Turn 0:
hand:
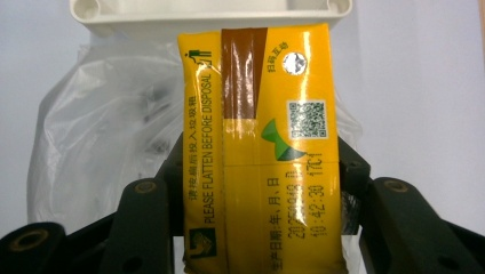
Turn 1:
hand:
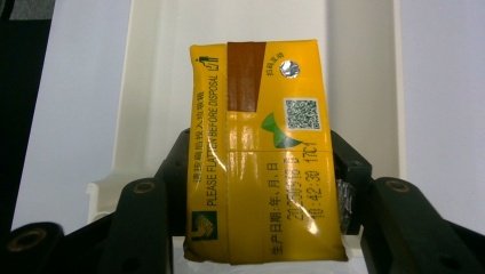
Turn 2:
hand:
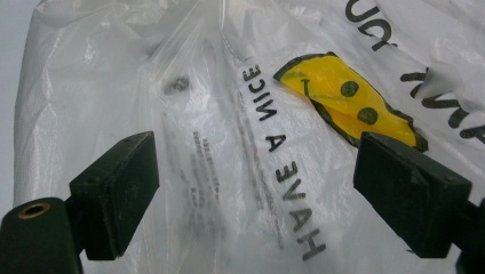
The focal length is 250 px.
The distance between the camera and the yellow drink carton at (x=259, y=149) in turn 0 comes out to 7.0 centimeters.
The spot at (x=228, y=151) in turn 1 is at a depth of 7.6 centimeters.
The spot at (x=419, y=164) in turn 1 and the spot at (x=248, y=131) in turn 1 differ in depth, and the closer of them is the spot at (x=248, y=131) in turn 1.
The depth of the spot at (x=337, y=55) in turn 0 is 25.6 centimeters.
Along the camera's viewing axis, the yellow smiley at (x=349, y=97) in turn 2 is 16.9 centimeters out.
